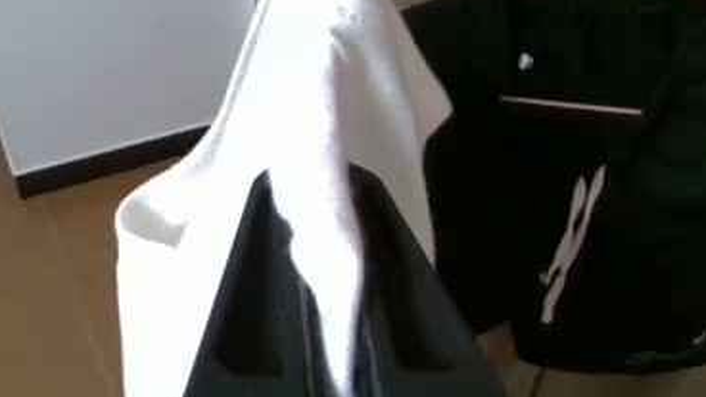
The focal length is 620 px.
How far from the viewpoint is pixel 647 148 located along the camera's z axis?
573 mm

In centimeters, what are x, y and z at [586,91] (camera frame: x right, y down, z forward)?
(20.0, -9.4, 57.2)

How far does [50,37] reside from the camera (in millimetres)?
1676

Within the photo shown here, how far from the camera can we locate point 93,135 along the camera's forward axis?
75.11 inches

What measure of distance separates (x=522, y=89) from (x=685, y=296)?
0.882 feet

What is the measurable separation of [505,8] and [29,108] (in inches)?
64.74

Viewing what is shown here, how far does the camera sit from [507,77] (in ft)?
1.86

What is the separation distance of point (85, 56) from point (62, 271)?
650 millimetres

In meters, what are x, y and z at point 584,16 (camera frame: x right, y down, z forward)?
(0.191, -0.153, 0.549)

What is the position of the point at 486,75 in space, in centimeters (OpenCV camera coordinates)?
(11.5, -10.9, 56.9)

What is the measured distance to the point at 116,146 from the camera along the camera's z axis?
6.463ft

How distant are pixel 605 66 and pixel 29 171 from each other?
5.867 ft

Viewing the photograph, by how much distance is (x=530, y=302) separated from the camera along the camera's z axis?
68.0cm

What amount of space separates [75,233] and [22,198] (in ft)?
0.83

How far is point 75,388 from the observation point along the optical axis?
132.6cm

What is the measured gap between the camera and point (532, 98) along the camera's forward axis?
0.58m

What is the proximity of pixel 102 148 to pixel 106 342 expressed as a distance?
2.529 ft

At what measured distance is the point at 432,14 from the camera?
1.853 ft
